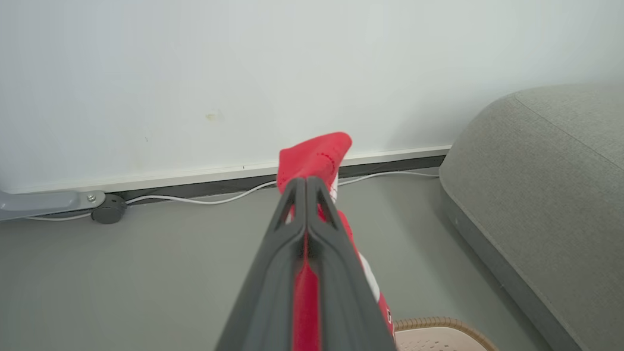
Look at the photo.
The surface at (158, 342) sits 414 millimetres from the camera.
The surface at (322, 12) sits 462 millimetres from the camera.
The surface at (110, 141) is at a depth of 474 millimetres.
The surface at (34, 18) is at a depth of 321 millimetres.
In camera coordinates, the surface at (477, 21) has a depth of 558 millimetres.
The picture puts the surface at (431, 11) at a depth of 524 millimetres.
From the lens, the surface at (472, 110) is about 763 millimetres away.
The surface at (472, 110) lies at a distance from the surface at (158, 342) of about 838 millimetres.
